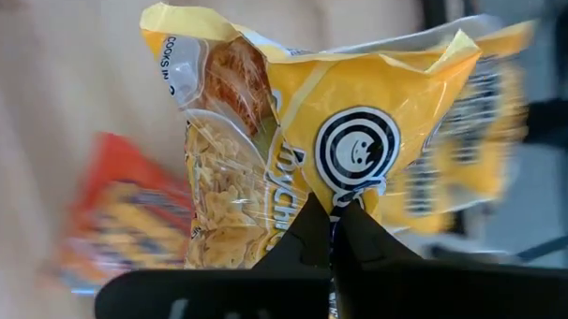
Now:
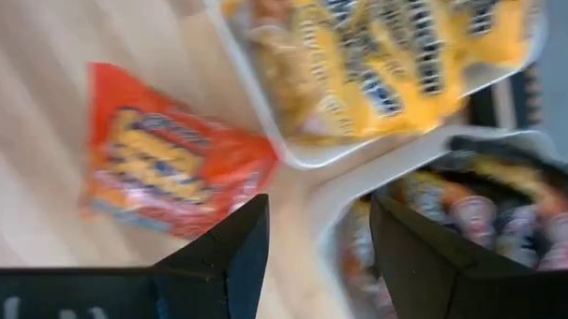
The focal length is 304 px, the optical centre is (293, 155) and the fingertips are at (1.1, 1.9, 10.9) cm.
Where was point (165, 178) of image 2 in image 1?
[149, 255]
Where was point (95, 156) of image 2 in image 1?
[74, 222]
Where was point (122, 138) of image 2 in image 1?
[112, 210]
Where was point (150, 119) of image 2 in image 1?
[147, 195]
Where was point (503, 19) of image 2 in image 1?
[485, 155]
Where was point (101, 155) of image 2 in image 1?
[82, 223]
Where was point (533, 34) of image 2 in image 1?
[508, 171]
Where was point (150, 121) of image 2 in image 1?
[147, 196]
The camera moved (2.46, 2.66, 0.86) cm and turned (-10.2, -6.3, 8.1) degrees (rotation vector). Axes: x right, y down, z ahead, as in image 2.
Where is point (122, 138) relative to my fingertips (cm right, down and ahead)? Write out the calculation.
In image 1: (112, 210)
Lens distortion: small
With the camera's turn undone = (112, 210) rotated by (10.2, 6.3, -8.1) degrees = (163, 175)
Disparity in x = 163 - 122 = 41 px
Pixels from centre = 163 - 293 = -130 px
Depth = (focal length × move right - pixels from centre × move ahead) / disparity = (304 × 2.46 - (-130) × 0.86) / 41 = (747.84 - (-111.8)) / 41 = 859.64 / 41 = 21.0 cm
Right of the camera ≈ -12.0 cm
Down from the camera ≈ -1.2 cm
Offset = (right, down, depth) - fingertips = (-12.0, -1.2, 21.0) - (1.1, 1.9, 10.9) = (-13.1, -3.1, 10.1) cm
Would closing now pinch that exact spot? no
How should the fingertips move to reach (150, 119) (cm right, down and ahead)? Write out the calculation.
In image 1: (147, 195)
Lens distortion: small
With the camera's turn undone = (147, 195) rotated by (10.2, 6.3, -8.1) degrees = (191, 157)
Disparity in x = 191 - 150 = 41 px
Pixels from centre = 191 - 293 = -102 px
Depth = (focal length × move right - pixels from centre × move ahead) / disparity = (304 × 2.46 - (-102) × 0.86) / 41 = (747.84 - (-87.72)) / 41 = 835.56 / 41 = 20.4 cm
Right of the camera = (x - centre x) × depth / focal length = (150 - 293) × 20.4 / 304 = -9.6 cm
Down from the camera = (y - centre y) × depth / focal length = (119 - 155) × 20.4 / 304 = -2.4 cm
Offset = (right, down, depth) - fingertips = (-9.6, -2.4, 20.4) - (1.1, 1.9, 10.9) = (-10.7, -4.3, 9.5) cm
Would closing now pinch that exact spot? no
